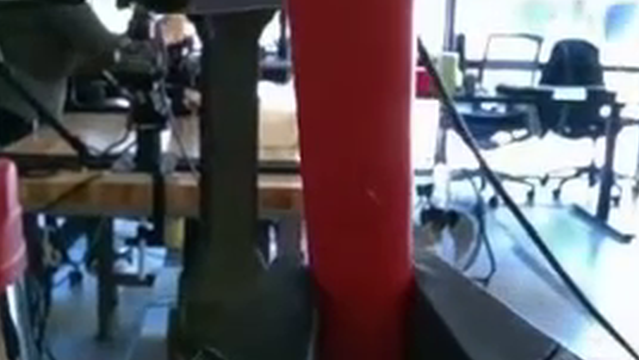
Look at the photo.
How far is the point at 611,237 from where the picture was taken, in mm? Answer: 4459 millimetres
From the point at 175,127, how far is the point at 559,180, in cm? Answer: 332.1 centimetres
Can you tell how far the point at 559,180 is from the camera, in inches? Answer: 179.5 inches
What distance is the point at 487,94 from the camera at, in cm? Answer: 446.6 centimetres
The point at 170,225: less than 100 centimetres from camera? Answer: no
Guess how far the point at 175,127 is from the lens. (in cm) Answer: 171.5 centimetres
